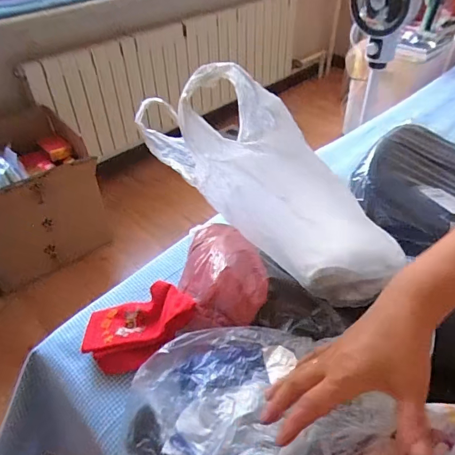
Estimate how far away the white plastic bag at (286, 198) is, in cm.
48.2
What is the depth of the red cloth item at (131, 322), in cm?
53.5
